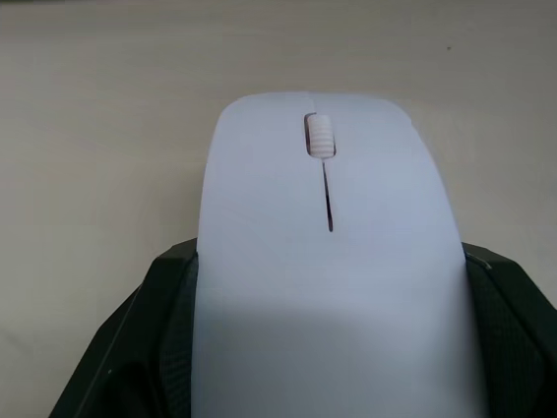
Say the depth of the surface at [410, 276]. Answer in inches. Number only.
3.0
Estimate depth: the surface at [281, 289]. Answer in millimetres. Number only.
75
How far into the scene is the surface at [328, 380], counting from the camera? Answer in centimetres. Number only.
6.9
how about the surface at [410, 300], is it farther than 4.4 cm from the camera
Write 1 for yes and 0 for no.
1
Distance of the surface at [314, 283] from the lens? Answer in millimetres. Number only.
76
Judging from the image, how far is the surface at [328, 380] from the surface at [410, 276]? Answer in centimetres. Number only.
2.6
